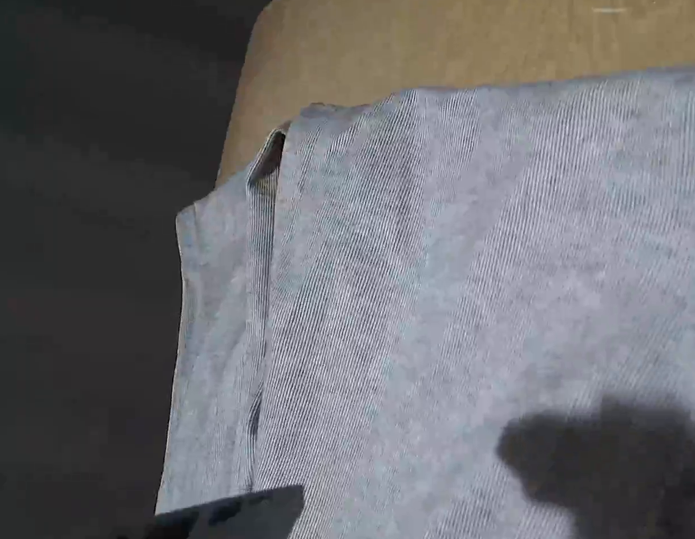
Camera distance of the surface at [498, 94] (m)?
It's about 0.18 meters away.
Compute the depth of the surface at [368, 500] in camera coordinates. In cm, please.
The surface at [368, 500] sits about 21 centimeters away.
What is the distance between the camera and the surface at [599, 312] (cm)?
Looks like 13 centimeters.
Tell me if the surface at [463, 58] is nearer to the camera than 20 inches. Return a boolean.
true
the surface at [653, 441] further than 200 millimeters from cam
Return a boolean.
false
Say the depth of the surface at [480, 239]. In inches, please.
It's roughly 7 inches from the lens.
